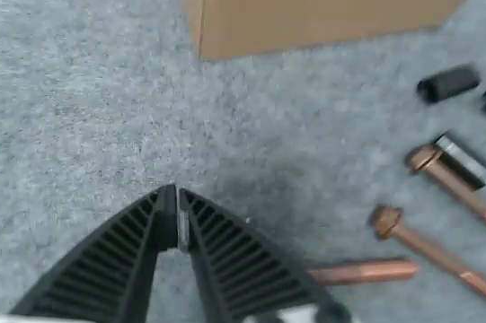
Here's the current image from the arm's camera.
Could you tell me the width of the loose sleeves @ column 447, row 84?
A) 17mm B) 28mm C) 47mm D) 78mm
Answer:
A
